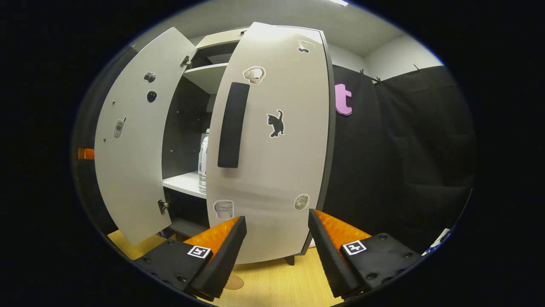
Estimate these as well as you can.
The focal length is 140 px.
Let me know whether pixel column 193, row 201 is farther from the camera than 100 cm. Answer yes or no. No.
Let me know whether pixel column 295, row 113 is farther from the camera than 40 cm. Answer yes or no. No.
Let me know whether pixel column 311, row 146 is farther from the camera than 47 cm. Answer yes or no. No.
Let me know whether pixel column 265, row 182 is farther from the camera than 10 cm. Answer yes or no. Yes.
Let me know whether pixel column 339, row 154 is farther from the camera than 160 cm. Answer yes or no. No.
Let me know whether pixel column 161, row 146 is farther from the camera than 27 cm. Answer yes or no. Yes.
